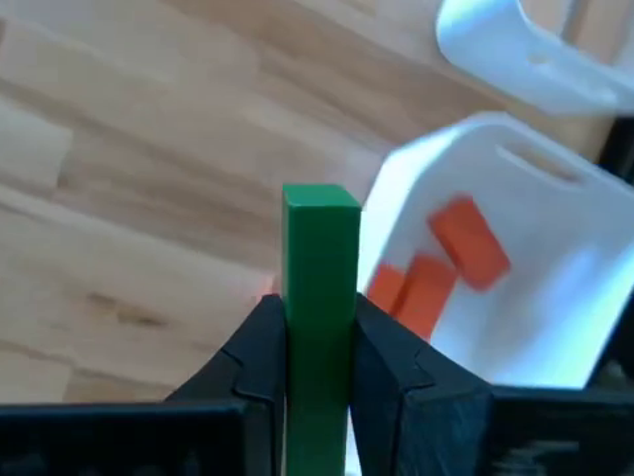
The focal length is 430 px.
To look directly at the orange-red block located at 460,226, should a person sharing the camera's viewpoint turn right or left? right
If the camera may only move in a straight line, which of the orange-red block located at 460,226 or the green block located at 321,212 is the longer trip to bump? the orange-red block
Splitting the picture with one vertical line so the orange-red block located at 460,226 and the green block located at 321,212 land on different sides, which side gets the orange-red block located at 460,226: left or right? right
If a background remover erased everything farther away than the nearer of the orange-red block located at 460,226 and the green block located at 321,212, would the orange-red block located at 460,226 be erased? yes
